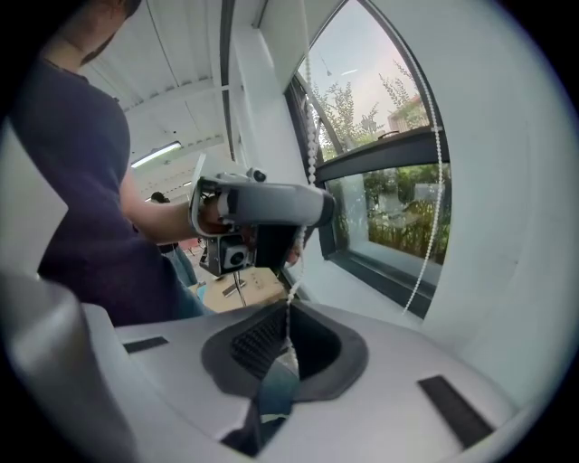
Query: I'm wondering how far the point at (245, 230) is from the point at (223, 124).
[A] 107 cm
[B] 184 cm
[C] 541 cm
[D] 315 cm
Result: [D]
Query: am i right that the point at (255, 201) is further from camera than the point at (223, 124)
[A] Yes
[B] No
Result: [B]
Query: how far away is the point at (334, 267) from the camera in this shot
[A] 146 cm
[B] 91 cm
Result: [B]
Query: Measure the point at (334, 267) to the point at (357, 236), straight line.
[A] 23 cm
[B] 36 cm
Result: [B]
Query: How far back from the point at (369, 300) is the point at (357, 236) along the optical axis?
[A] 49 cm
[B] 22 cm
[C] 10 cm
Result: [A]
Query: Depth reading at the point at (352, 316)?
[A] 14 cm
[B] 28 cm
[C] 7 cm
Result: [C]
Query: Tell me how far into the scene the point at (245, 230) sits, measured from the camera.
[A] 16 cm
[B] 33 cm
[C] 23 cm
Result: [A]
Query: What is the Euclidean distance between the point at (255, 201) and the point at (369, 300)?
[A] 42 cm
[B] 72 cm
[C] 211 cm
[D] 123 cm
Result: [B]
